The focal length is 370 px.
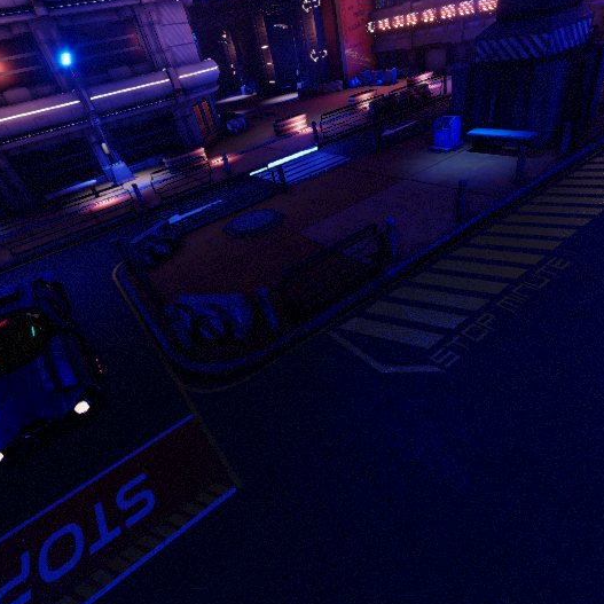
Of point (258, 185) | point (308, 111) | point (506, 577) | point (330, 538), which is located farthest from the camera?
point (308, 111)

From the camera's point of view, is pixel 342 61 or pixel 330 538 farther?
pixel 342 61

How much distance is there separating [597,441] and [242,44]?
178 ft

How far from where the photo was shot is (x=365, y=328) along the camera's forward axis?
7589 mm

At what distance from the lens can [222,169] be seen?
1964 centimetres

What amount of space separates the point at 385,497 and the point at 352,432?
1093mm

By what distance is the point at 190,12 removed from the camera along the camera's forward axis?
3106 cm

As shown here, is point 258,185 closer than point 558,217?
No

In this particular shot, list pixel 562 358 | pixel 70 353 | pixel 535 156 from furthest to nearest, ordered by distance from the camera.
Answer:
pixel 535 156, pixel 70 353, pixel 562 358

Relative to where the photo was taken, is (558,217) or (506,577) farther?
(558,217)

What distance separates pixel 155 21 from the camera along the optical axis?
20.2m

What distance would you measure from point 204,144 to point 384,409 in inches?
932

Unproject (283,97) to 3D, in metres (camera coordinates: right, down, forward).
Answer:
(-1.84, -21.46, 38.59)

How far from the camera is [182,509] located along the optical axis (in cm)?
534

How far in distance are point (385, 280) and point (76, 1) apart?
21164 millimetres

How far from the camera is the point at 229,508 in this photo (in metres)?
5.20

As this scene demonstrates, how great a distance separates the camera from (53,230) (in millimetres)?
16630

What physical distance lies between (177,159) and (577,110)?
60.9 feet

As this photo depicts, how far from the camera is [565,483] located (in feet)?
14.7

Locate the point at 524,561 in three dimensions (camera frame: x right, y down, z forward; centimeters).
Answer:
(248, 288, 398)

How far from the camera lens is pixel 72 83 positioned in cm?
1945

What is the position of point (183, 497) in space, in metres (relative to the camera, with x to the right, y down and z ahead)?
(-1.72, 2.87, 5.48)

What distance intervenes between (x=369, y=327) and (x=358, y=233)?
6.76 feet
